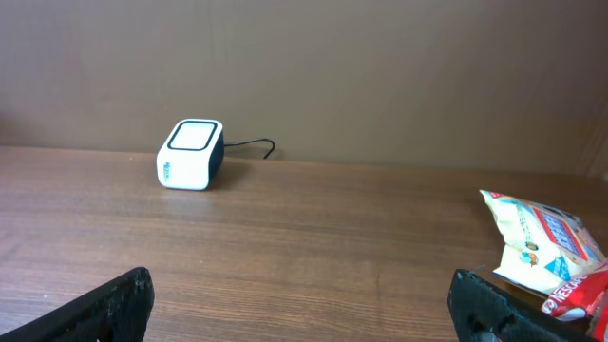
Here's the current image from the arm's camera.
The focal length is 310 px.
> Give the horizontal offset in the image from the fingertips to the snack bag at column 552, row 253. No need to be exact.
11 inches right
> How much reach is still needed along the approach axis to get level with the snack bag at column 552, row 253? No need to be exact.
8 inches
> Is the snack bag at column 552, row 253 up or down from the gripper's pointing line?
down
